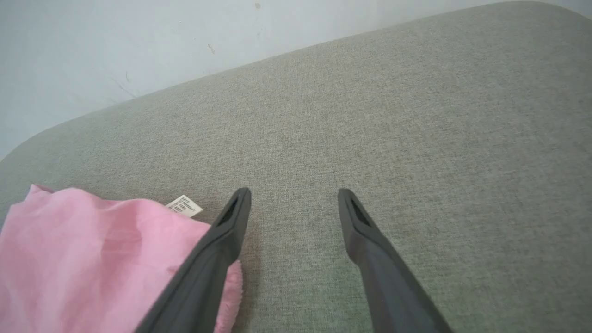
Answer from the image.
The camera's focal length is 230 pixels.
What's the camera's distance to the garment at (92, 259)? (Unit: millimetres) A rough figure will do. Around 125 millimetres.
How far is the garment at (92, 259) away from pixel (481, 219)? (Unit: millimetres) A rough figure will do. approx 228 millimetres
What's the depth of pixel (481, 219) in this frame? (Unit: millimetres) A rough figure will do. About 135 millimetres from the camera.
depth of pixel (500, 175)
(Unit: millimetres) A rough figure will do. Approximately 147 millimetres.
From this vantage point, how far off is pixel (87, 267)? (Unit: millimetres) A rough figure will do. I'd say 123 millimetres.
